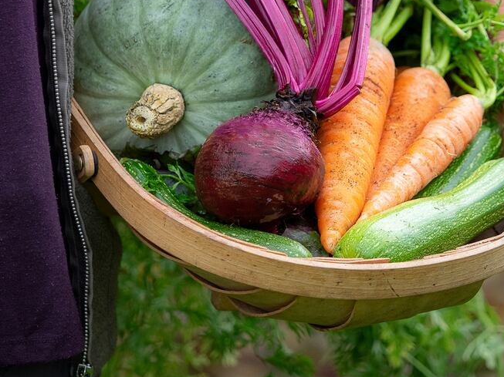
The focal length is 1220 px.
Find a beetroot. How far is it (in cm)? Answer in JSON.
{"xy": [258, 166], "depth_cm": 88.9}
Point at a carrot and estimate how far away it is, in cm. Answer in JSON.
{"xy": [352, 144], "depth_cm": 99.0}
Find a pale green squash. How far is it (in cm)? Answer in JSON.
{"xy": [164, 52], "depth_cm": 97.9}
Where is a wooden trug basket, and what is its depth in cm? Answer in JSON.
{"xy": [263, 266], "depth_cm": 84.4}
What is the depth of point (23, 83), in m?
0.832
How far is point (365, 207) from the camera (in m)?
0.959
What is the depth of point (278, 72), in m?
0.979
